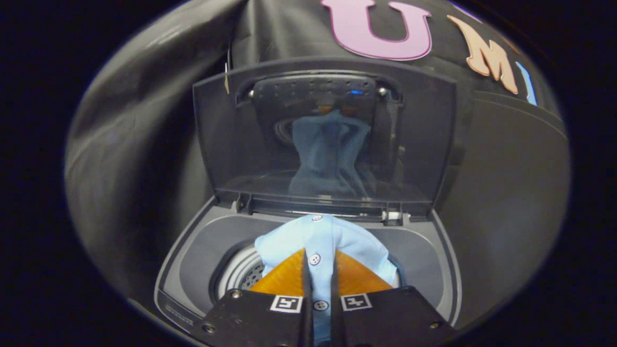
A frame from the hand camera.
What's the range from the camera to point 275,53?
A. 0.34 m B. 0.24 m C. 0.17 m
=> A.
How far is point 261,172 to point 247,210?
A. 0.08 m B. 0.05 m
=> A.
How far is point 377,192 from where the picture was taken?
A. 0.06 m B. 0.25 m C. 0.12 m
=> B.
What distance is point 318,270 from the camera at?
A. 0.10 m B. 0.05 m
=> A.
